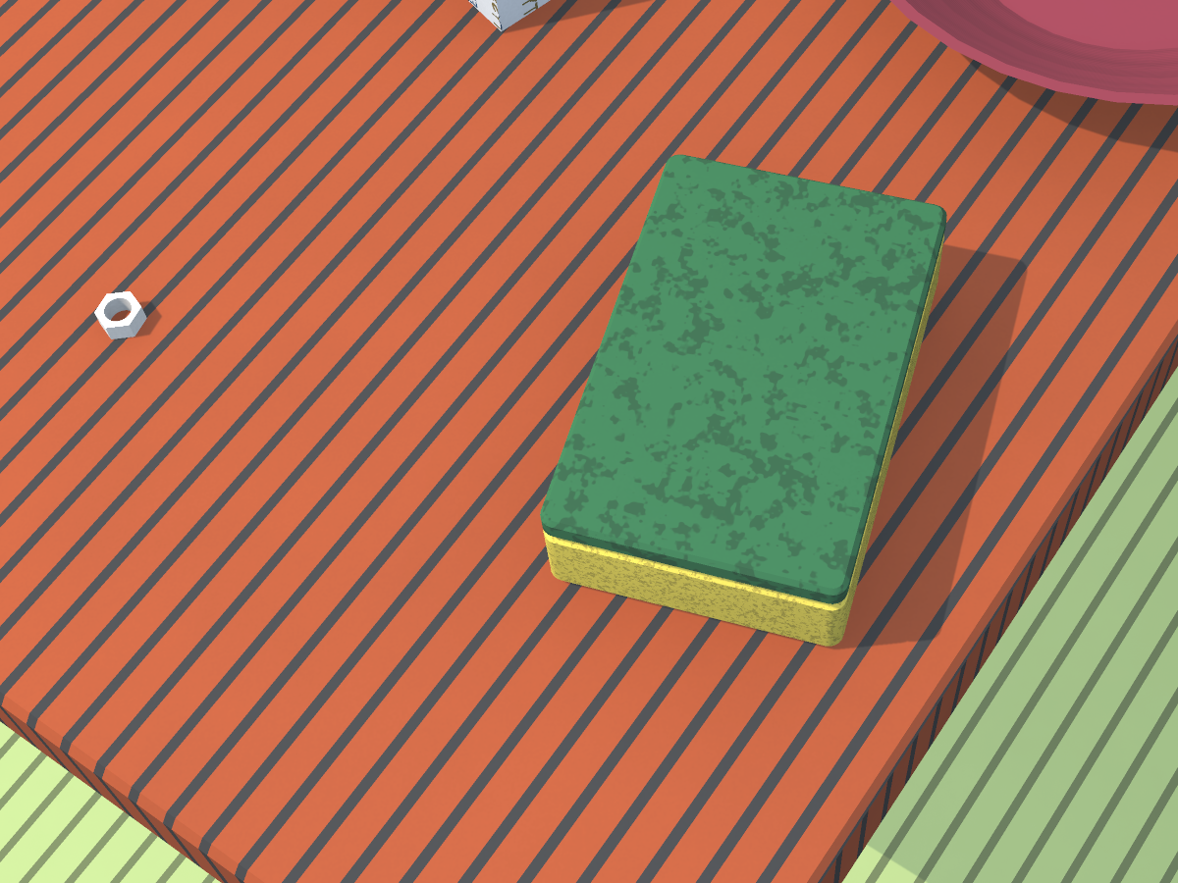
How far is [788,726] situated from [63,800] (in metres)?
0.971

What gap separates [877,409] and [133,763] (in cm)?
16.9

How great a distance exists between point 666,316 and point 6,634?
157mm

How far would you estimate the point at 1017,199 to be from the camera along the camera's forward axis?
1.494 ft

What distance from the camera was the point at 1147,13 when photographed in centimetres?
47.6

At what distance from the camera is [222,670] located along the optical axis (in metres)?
0.409

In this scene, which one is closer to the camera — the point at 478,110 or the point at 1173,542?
the point at 478,110

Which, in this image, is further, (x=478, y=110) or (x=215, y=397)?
(x=478, y=110)

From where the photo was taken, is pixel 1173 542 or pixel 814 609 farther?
pixel 1173 542

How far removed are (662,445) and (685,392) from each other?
13 millimetres

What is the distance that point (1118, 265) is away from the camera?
44.4 centimetres

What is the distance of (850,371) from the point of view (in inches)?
15.87

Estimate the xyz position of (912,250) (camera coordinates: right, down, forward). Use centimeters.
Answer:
(6.9, -4.1, 41.7)

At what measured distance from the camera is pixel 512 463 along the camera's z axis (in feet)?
1.409

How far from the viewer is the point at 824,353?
15.98 inches

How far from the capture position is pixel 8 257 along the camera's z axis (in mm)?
468

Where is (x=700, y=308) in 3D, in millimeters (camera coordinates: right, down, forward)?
(24, -28, 414)
